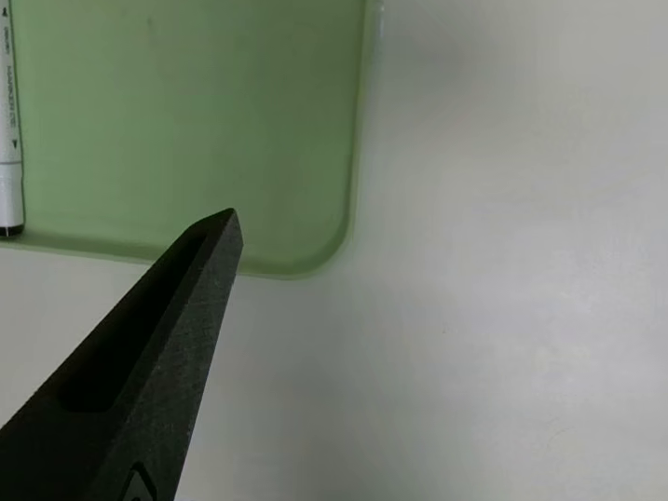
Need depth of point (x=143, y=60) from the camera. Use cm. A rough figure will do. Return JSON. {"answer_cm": 31}
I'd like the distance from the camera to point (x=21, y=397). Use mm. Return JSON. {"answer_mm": 362}
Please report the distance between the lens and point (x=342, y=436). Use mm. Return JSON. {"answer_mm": 328}
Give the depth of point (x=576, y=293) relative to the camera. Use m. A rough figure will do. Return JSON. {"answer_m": 0.29}
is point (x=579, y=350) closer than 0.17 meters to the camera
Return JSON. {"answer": false}
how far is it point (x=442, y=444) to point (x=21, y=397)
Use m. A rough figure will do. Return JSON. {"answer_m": 0.24}
